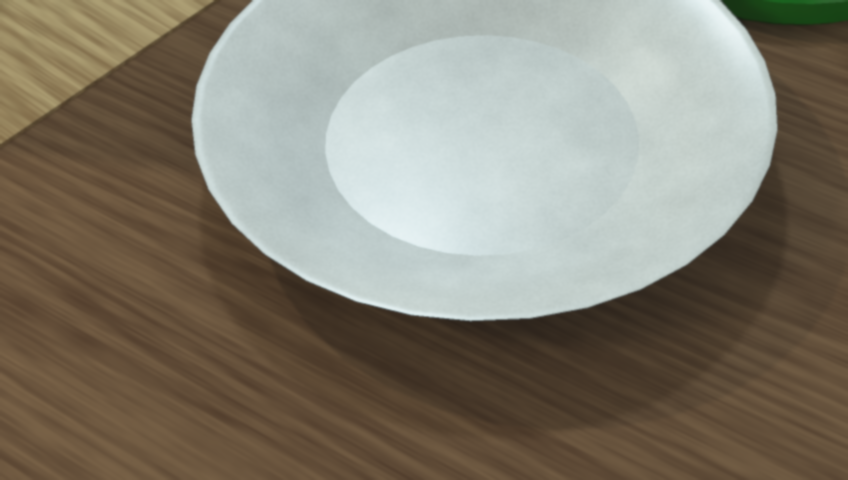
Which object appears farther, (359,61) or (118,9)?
(118,9)

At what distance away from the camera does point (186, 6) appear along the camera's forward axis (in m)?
0.405

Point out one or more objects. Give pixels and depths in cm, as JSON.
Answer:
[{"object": "plate", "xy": [484, 145], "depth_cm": 35.3}]

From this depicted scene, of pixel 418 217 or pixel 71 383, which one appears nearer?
pixel 71 383

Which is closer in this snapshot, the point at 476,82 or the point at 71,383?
the point at 71,383

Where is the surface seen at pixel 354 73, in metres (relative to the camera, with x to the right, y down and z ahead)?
(-0.021, -0.051, 0.375)

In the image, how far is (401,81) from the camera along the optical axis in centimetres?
37.3

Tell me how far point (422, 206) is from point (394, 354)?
0.048 m

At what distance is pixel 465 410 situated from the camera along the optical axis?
29.9cm

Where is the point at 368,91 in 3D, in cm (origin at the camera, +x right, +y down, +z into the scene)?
(-1.7, -4.5, 37.1)

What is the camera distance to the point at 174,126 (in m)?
0.369

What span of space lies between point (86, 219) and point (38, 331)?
4.0 cm

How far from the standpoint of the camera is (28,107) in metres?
0.375

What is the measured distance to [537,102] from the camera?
0.365 metres

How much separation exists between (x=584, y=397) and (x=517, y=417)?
18mm

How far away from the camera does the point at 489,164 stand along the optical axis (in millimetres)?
348

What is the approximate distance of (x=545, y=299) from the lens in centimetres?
29.5

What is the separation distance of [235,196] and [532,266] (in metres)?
0.080
